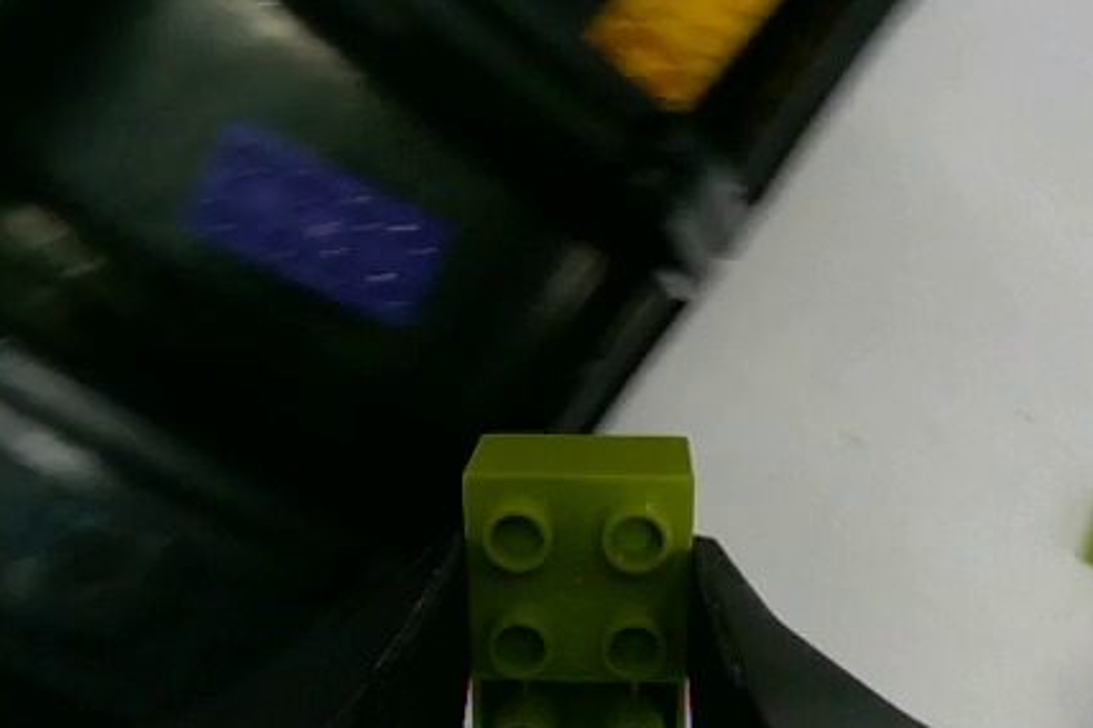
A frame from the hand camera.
With the blue-purple lego at (x=277, y=205) as reference, camera depth of the small lime-green lego at (x=578, y=519): closer.
Since the blue-purple lego at (x=277, y=205) won't move, the small lime-green lego at (x=578, y=519) must go to the left in the image to meet it.
Toward the small lime-green lego at (x=578, y=519), the blue-purple lego at (x=277, y=205) must move in the image in this vertical direction: down.
